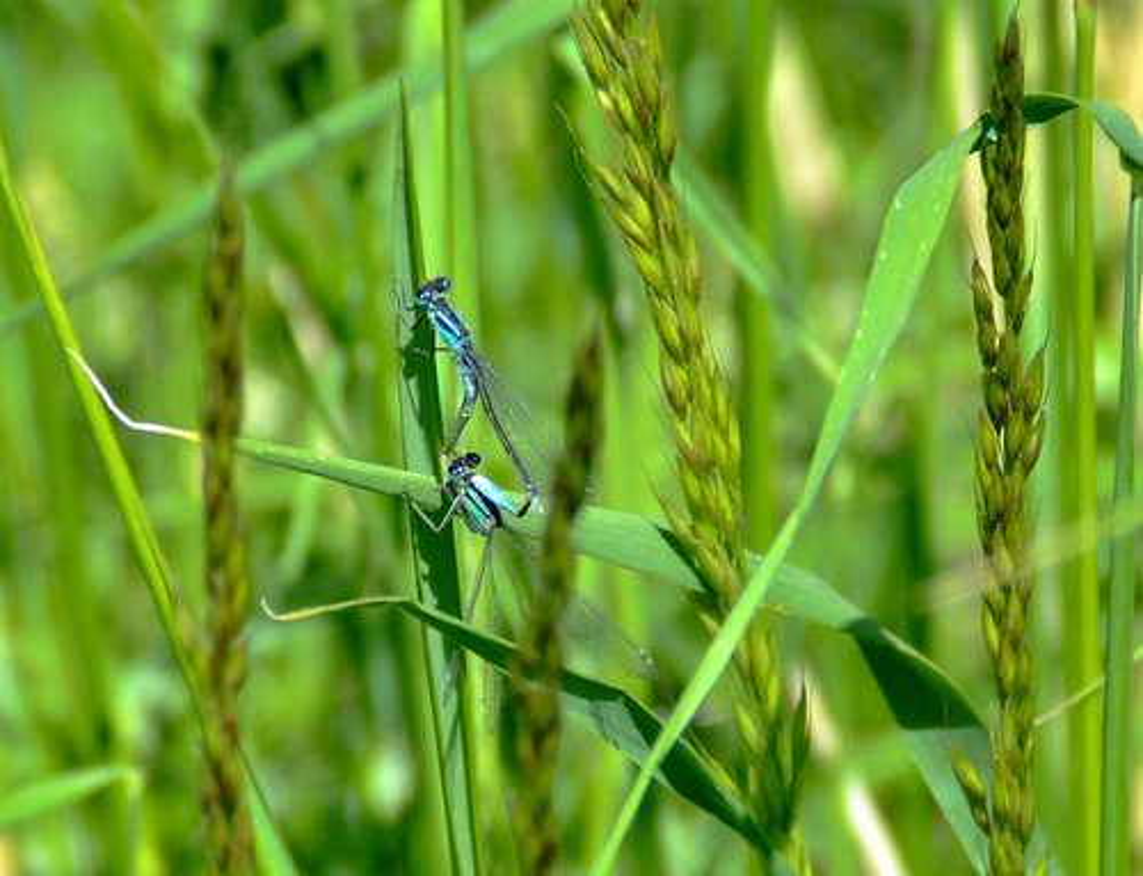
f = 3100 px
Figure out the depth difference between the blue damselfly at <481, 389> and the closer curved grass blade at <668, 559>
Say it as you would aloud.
Nine centimetres
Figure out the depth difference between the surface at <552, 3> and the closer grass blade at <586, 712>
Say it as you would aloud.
Nine centimetres
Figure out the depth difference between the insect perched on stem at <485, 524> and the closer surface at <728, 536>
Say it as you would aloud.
Eight centimetres
